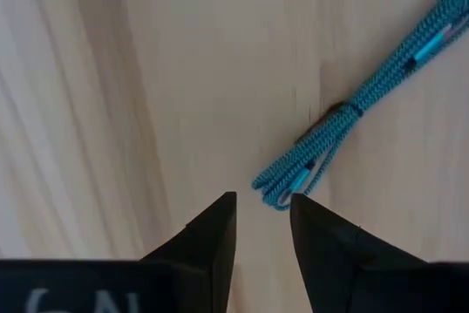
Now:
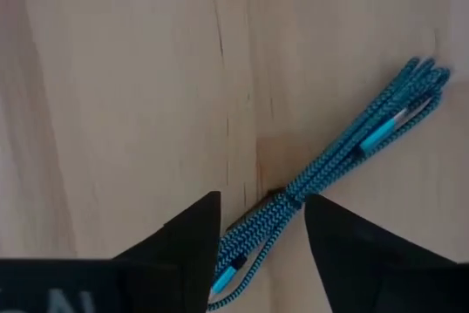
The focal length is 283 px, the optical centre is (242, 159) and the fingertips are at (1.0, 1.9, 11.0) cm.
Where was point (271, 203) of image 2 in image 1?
[336, 114]
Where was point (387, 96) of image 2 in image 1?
[440, 10]
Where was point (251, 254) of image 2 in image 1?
[319, 158]
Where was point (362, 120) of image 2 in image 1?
[418, 33]
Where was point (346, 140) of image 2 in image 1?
[403, 52]
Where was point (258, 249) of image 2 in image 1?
[325, 154]
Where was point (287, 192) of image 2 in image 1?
[350, 102]
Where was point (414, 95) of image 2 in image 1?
[457, 13]
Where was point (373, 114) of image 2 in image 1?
[428, 27]
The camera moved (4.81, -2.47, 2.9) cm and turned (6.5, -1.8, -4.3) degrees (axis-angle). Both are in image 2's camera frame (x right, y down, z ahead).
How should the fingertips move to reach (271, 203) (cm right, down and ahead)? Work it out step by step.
In image 1: (336, 114)
Lens distortion: small
Without the rotation = (336, 114) rotated by (-6.5, 1.8, 4.3) degrees = (347, 154)
Disparity in x = 347 - 271 = 76 px
Pixels from centre = 347 - 242 = 105 px
Depth = (focal length * move right - pixels from centre * move ahead) / disparity = (283 * 4.81 - 105 * 2.9) / 76 = (1361.23 - 304.5) / 76 = 1056.73 / 76 = 13.9 cm
Right of the camera = (x - centre x) * depth / focal length = (271 - 242) * 13.9 / 283 = 1.4 cm
Down from the camera = (y - centre y) * depth / focal length = (203 - 159) * 13.9 / 283 = 2.2 cm
Offset = (right, down, depth) - fingertips = (1.4, 2.2, 13.9) - (1.0, 1.9, 11.0) = (0.4, 0.3, 2.9) cm
Between the fingers? no
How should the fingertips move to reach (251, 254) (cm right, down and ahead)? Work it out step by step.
In image 1: (319, 158)
Lens distortion: small
Without the rotation = (319, 158) rotated by (-6.5, 1.8, 4.3) degrees = (328, 197)
Disparity in x = 328 - 251 = 77 px
Pixels from centre = 328 - 242 = 86 px
Depth = (focal length * move right - pixels from centre * move ahead) / disparity = (283 * 4.81 - 86 * 2.9) / 77 = (1361.23 - 249.4) / 77 = 1111.83 / 77 = 14.4 cm
Right of the camera = (x - centre x) * depth / focal length = (251 - 242) * 14.4 / 283 = 0.5 cm
Down from the camera = (y - centre y) * depth / focal length = (254 - 159) * 14.4 / 283 = 4.8 cm
Offset = (right, down, depth) - fingertips = (0.5, 4.8, 14.4) - (1.0, 1.9, 11.0) = (-0.5, 2.9, 3.4) cm
Between the fingers? no
